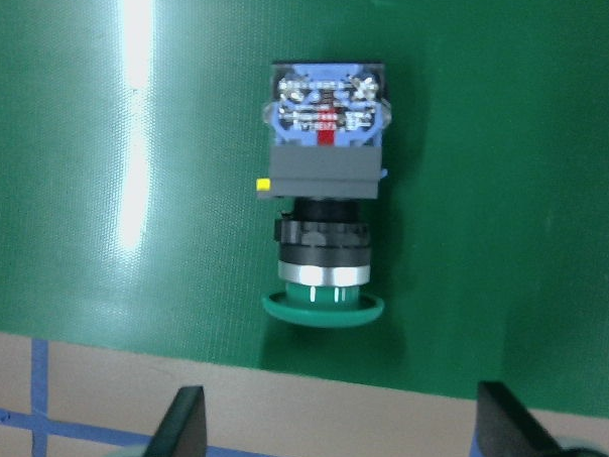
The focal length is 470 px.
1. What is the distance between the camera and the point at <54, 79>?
Approximately 16.8 cm.
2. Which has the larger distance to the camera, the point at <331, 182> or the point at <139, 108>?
The point at <139, 108> is more distant.
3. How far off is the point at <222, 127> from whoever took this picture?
The point at <222, 127> sits about 16.5 cm away.
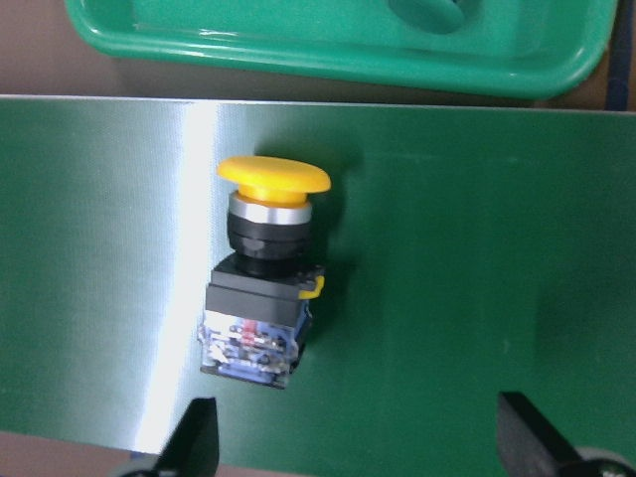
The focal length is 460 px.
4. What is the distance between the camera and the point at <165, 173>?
Approximately 18.5 cm.
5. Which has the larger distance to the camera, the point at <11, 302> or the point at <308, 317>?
The point at <11, 302> is more distant.
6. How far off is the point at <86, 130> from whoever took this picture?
The point at <86, 130> sits about 18.5 cm away.
